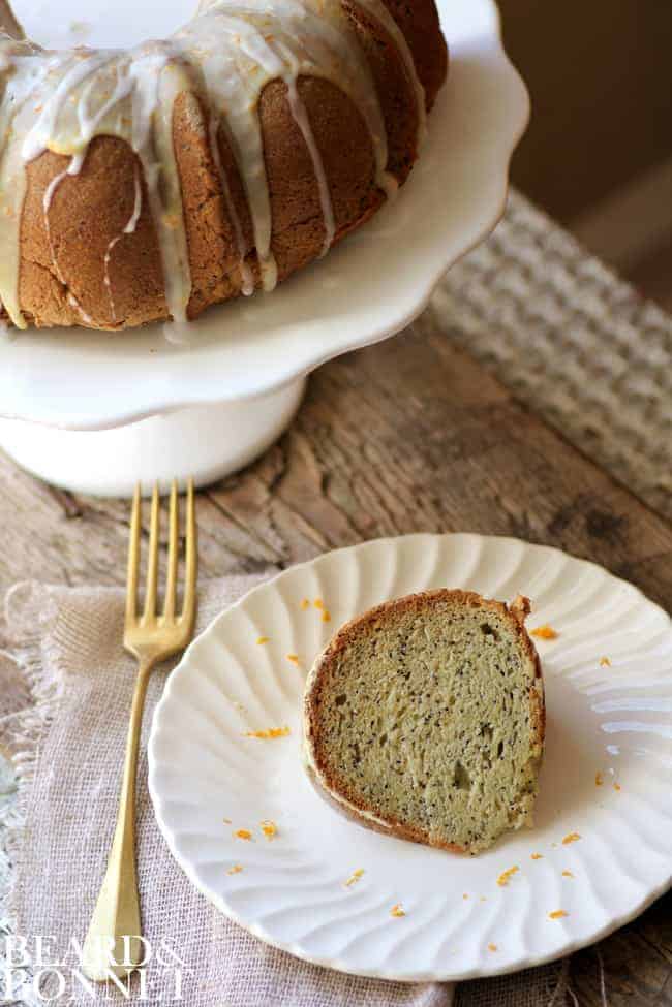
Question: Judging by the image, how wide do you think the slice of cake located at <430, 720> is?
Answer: 0.082 meters.

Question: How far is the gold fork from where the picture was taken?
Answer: 0.701 meters.

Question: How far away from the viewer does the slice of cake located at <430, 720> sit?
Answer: 0.644 meters.

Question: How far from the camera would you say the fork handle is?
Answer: 0.642 meters.

